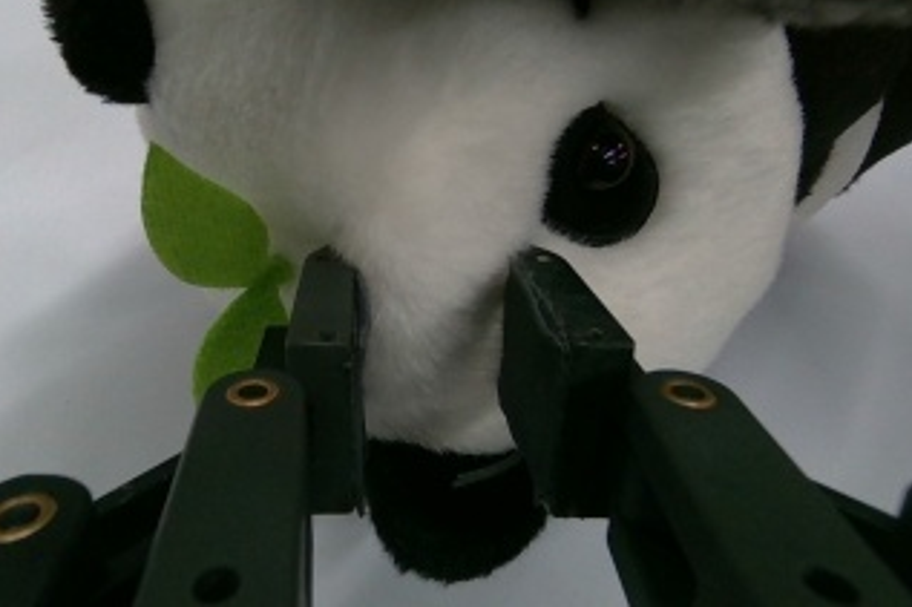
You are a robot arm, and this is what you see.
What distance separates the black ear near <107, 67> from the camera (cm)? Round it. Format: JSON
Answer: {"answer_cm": 11}
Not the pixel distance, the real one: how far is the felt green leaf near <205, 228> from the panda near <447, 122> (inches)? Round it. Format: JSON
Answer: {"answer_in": 2}
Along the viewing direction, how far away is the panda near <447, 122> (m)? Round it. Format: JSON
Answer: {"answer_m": 0.11}
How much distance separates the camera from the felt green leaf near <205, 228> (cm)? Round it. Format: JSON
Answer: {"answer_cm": 11}
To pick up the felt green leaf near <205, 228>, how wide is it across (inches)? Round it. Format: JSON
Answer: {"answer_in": 1}
